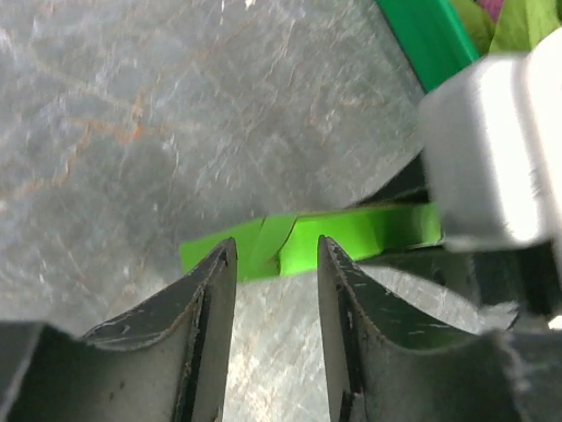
What's the range from the camera to point [476, 374]? Reply in plain English.
Estimated at 3.6 cm.
How far apart are point [47, 24] and point [36, 6] in real space, point to point? Reply in plain English.
1.1 cm
camera to point [47, 24] distance pls
Reply in plain English.
About 23.4 cm.
Given point [287, 42] and point [36, 6], return the one farther from the camera. Reply in plain English.
point [287, 42]
